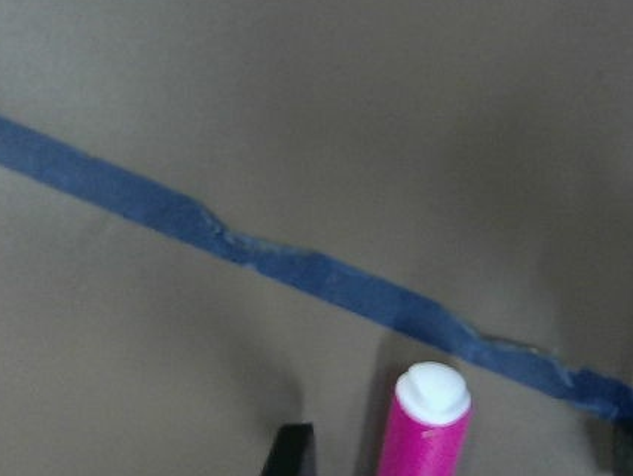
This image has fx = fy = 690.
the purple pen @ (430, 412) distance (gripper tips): 30 millimetres
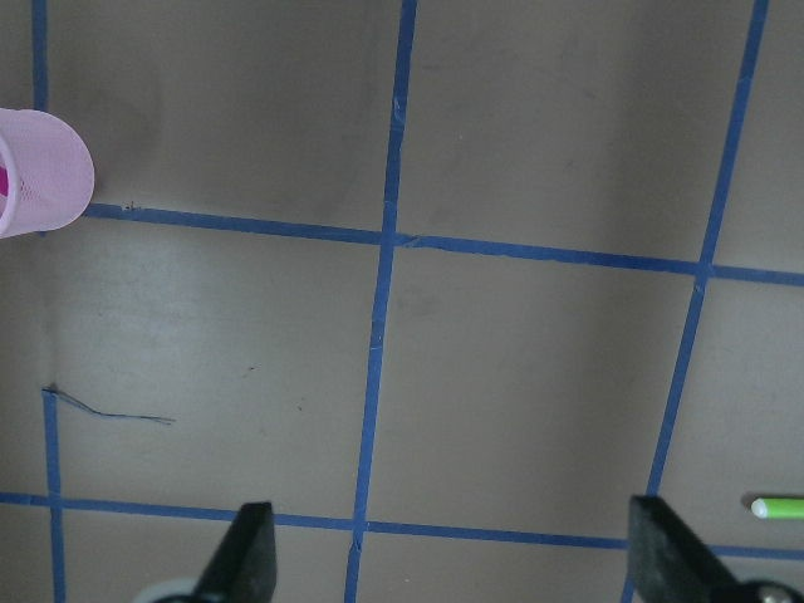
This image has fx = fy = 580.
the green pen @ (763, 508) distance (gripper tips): 446 millimetres
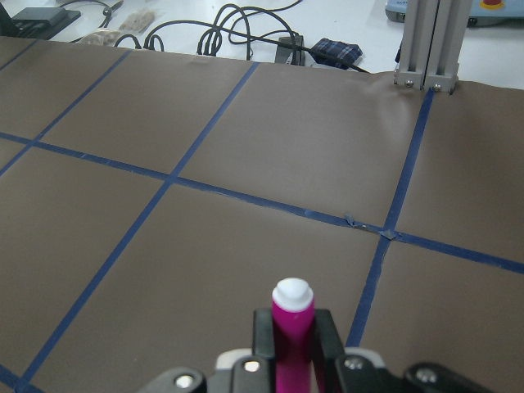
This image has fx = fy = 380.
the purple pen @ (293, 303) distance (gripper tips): 30 millimetres
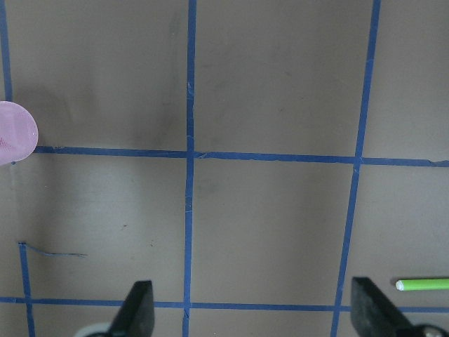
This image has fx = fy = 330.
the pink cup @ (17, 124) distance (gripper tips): 386 millimetres
